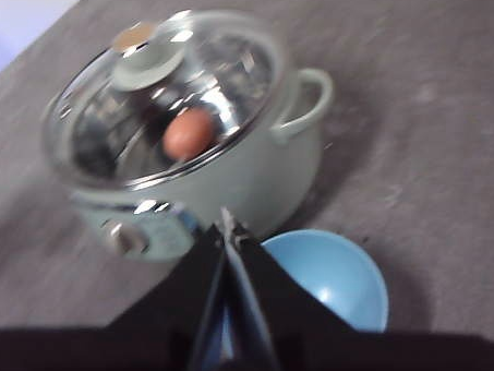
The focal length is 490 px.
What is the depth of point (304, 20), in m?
0.698
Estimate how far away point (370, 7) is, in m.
0.664
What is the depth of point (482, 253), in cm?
38.5
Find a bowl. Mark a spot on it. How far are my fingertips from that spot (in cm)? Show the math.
Where the fingertips would meet: pixel (227, 234), depth ≈ 13.4 cm
Bowl: pixel (334, 277), depth ≈ 38.6 cm
Forward = object depth - fingertip depth = 38.6 - 13.4 = 25.2 cm
Right of the fingertips ≈ 8.3 cm
Down from the fingertips ≈ 8.3 cm
Distance = √(forward² + right² + down²) = √(25.2² + 8.3² + 8.3²) = 27.8 cm
